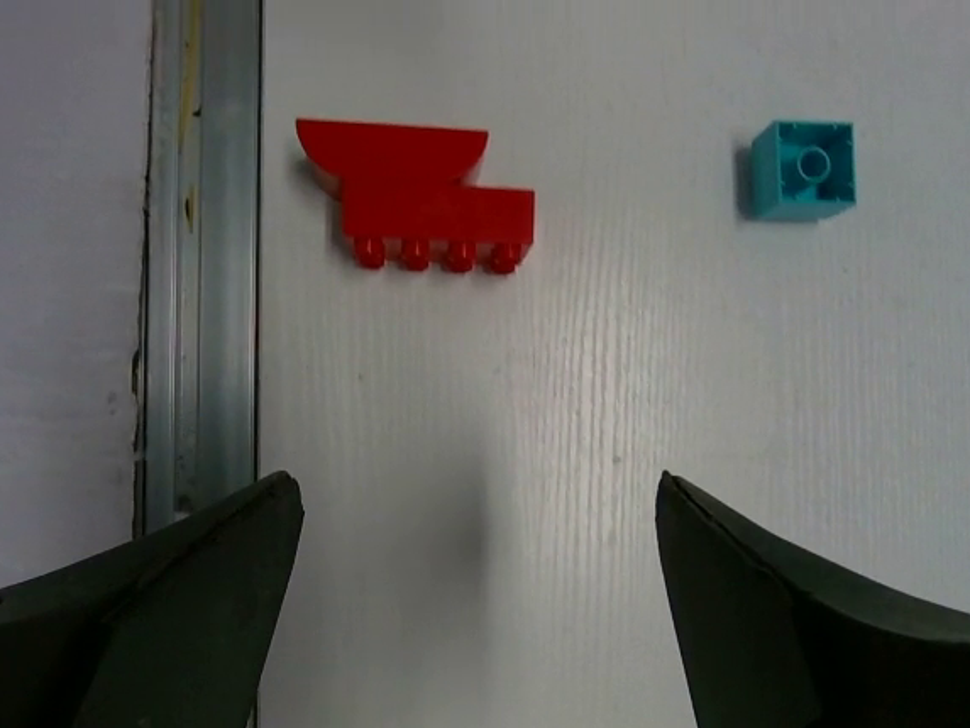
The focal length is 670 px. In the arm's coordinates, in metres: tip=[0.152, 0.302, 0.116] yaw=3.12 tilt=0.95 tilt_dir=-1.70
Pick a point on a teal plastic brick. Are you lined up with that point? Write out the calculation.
Teal plastic brick: at (803, 159)
Spot straight below the gripper: (451, 474)
Offset right in the image ≈ 0.133 m
Offset up in the image ≈ 0.121 m
Image right, in the arm's axes = (cos(yaw), sin(yaw)) = (cos(3.12), sin(3.12)) = (-1.000, 0.022)
Image up, in the arm's axes = (-sin(yaw), cos(yaw)) = (-0.022, -1.000)
Move = offset right · image right + offset up · image up = 0.133 · (-1.000, 0.022) + 0.121 · (-0.022, -1.000) = (-0.136, -0.118) m
Target = tip + move = (0.152, 0.302) + (-0.136, -0.118) = (0.016, 0.184) m
Length of the move = √((-0.136)² + (-0.118)²) = 0.180 m
Lined up (within 0.02 m)? 0.180 ≥ 0.02, so no
